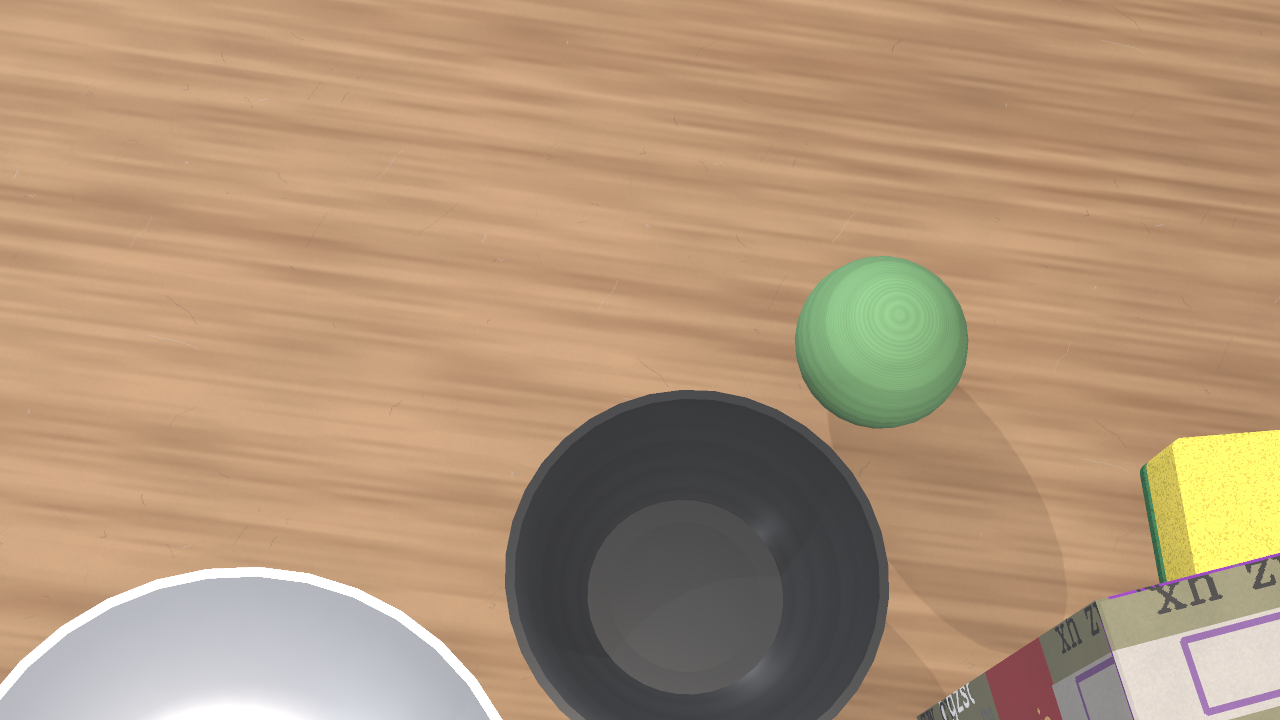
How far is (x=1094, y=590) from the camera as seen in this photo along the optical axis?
737 mm

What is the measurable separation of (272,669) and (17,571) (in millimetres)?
89

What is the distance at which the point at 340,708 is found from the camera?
689 millimetres

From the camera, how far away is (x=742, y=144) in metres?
0.77

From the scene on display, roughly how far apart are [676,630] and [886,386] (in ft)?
0.34

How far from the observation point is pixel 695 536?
724 millimetres

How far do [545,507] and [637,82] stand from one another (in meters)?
0.17

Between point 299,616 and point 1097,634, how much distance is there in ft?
0.85

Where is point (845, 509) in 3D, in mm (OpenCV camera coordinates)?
(66, 48, 706)

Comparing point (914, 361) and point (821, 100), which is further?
point (821, 100)

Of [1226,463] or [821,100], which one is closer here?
[1226,463]

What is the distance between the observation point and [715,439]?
0.72 metres

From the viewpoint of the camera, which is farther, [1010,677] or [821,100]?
[821,100]

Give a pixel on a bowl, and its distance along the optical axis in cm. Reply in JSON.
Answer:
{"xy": [696, 566], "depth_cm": 72.1}

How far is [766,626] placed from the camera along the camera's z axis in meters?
0.72

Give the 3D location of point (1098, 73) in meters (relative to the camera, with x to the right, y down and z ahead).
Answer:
(0.166, -0.103, 0.795)

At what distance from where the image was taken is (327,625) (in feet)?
2.23

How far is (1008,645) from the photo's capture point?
72.8 centimetres
